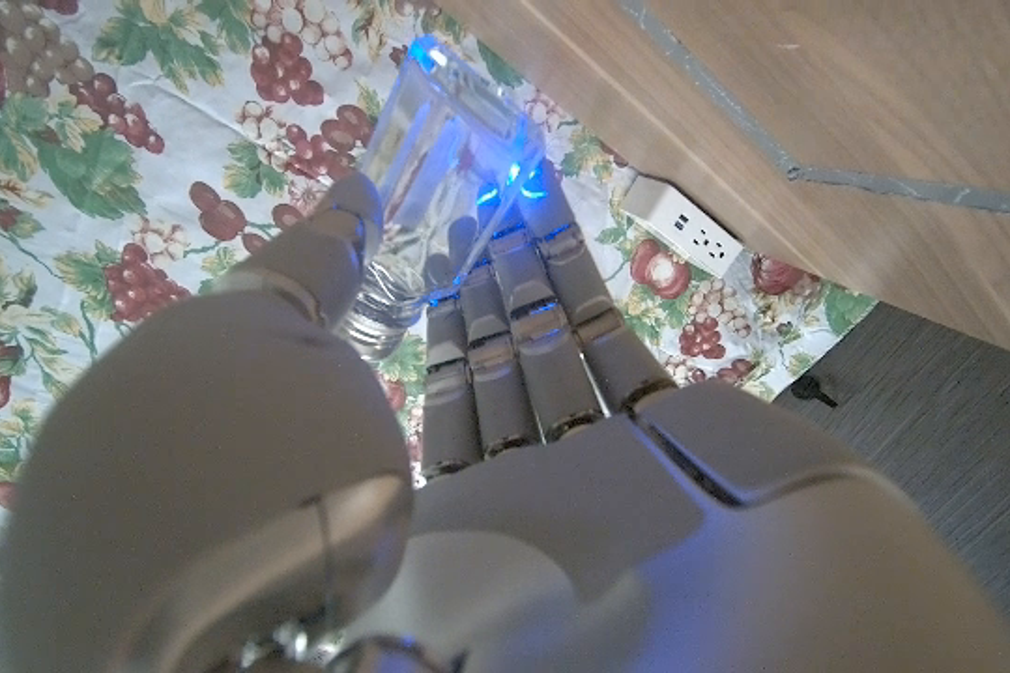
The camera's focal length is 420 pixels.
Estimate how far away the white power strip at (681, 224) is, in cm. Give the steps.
Real size ~ 14.8 cm
Edge pixels: (632, 185), (731, 263)
Size in the image = sqrt((731 - 632)**2 + (263 - 185)**2) = 126 px
Distance = focal length * real size / size in the image = 420 * 14.8 / 126 = 49.3 cm
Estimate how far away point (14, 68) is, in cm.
36.0
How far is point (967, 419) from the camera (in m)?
1.248
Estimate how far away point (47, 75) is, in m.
0.365
